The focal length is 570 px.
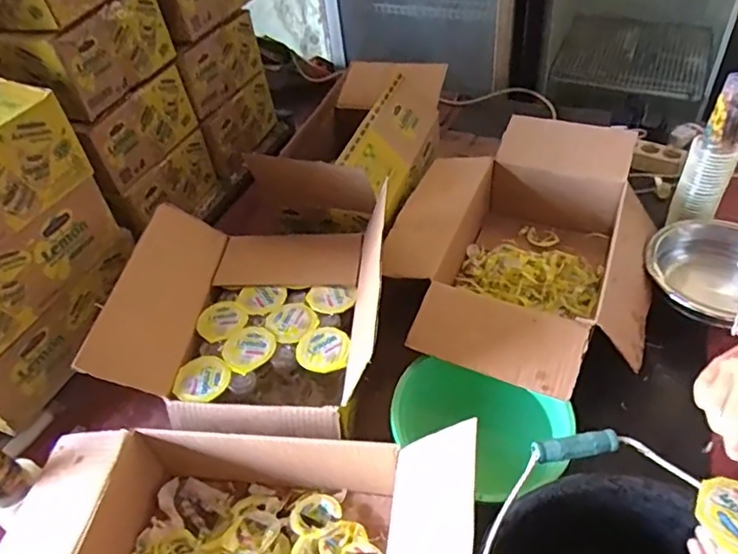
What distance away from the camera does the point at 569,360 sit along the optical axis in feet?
2.497

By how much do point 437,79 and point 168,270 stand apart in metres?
0.675

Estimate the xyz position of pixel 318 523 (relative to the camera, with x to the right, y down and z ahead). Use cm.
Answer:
(-6.4, 31.1, 72.2)

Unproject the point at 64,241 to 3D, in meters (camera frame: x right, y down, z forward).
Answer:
(-0.438, -0.050, 0.822)

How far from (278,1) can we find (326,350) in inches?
66.81

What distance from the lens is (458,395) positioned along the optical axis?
30.46 inches

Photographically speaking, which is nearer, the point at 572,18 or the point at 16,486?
the point at 16,486

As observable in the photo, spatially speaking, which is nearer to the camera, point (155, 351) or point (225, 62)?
point (155, 351)

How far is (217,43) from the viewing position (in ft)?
3.688

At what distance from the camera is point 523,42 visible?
141.1 centimetres

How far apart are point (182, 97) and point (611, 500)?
3.179 feet

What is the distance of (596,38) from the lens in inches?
61.96

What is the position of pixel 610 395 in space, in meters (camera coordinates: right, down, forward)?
(0.353, 0.173, 0.838)

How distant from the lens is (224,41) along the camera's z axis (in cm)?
113.6

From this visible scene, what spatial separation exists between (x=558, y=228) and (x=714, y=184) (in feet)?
0.860

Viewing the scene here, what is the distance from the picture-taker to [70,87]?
85.4 cm

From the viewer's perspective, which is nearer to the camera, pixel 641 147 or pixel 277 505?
pixel 277 505

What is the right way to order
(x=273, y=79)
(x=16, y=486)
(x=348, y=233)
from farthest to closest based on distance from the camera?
(x=273, y=79)
(x=348, y=233)
(x=16, y=486)

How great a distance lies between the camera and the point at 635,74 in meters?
1.506

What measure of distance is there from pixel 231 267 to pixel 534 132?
592mm

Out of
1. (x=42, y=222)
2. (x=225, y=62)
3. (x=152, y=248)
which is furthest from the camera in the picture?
(x=225, y=62)

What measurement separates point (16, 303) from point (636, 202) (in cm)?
95.2

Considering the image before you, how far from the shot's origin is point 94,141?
0.926 metres
